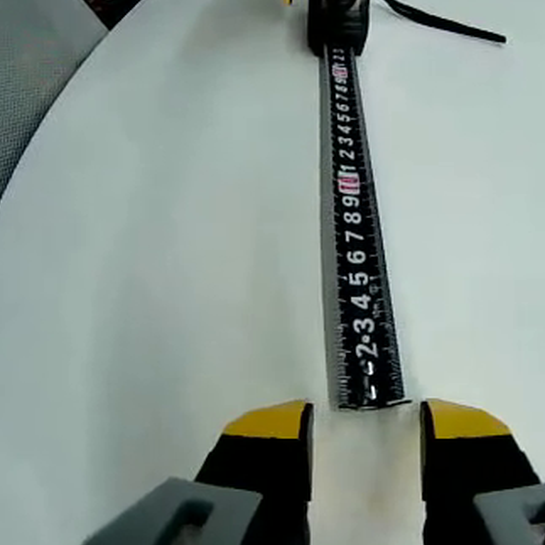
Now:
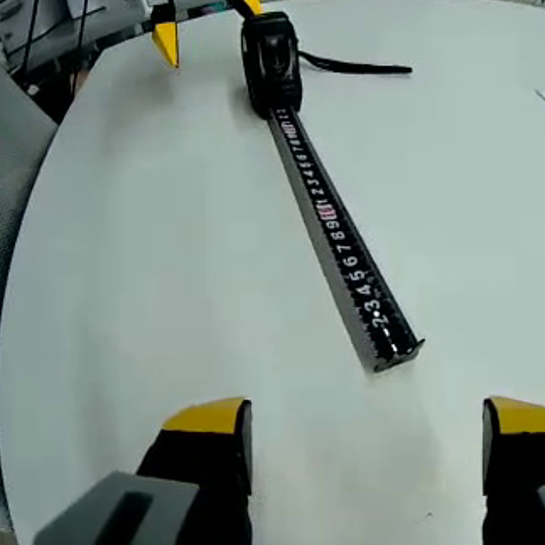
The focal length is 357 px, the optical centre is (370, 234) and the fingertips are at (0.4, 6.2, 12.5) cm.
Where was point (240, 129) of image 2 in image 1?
[290, 65]
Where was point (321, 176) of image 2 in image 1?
[358, 136]
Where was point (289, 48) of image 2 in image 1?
out of view
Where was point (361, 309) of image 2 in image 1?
[347, 328]
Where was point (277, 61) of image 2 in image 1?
out of view
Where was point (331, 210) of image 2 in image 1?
[356, 181]
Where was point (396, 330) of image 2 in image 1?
[382, 371]
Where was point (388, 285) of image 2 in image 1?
[392, 303]
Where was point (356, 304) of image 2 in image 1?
[343, 319]
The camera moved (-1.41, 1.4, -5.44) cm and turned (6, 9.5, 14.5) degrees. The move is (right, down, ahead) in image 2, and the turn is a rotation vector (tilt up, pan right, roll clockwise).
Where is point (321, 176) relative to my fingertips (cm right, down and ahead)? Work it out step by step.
Same point in image 1: (358, 136)
Lens distortion: small
Corrected for the turn = (358, 136) rotated by (-6, -9.5, -14.5) degrees = (280, 187)
Parallax in x = 280 - 321 = -41 px
Pixels from centre = 280 - 370 = -90 px
Depth = (focal length * move right - pixels from centre * move ahead) / parallax = (357 * (-1.41) - (-90) * (-5.44)) / (-41) = (-503.37 - 489.6) / (-41) = -992.97 / (-41) = 24.2 cm
Right of the camera = (x - centre x) * depth / focal length = (321 - 370) * 24.2 / 357 = -3.3 cm
Down from the camera = (y - centre y) * depth / focal length = (176 - 234) * 24.2 / 357 = -3.9 cm
Offset = (right, down, depth) - fingertips = (-3.3, -3.9, 24.2) - (0.4, 6.2, 12.5) = (-3.7, -10.1, 11.7) cm
Between the fingers? no
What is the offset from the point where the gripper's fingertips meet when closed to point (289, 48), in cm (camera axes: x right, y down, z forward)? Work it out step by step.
Same point in image 1: out of view, so can't triangulate
Estimated depth: about 26.3 cm
Right of the camera: about -6.8 cm
Down from the camera: about -15.6 cm
Offset = (right, down, depth) - fingertips = (-6.8, -15.6, 26.3) - (0.4, 6.2, 12.5) = (-7.2, -21.8, 13.8) cm
Between the fingers? no
